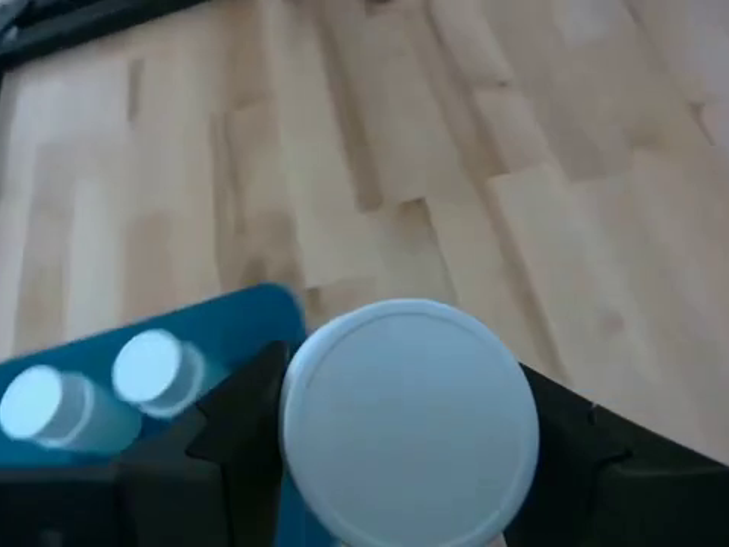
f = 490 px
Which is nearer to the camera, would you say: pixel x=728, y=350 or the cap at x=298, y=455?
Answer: The cap at x=298, y=455.
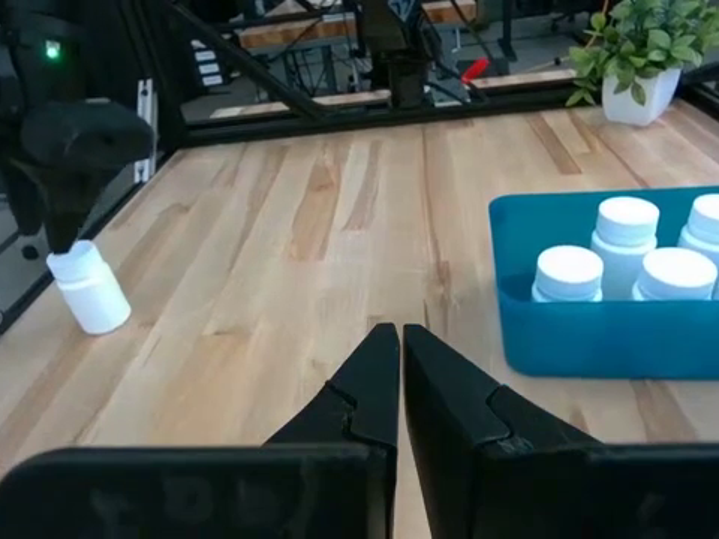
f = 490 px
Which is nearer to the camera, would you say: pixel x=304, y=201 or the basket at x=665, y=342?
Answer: The basket at x=665, y=342.
